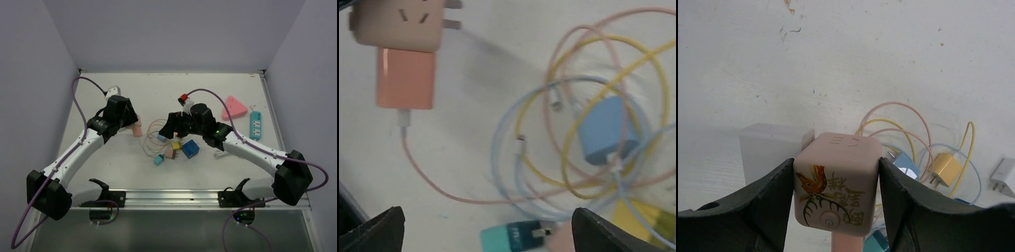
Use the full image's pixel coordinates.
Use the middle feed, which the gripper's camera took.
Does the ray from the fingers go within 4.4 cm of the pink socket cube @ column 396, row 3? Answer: No
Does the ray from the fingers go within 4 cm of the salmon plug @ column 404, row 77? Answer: No
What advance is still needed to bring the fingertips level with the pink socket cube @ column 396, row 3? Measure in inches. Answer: 5.5
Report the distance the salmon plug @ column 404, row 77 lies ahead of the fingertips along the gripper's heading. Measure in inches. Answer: 5.0
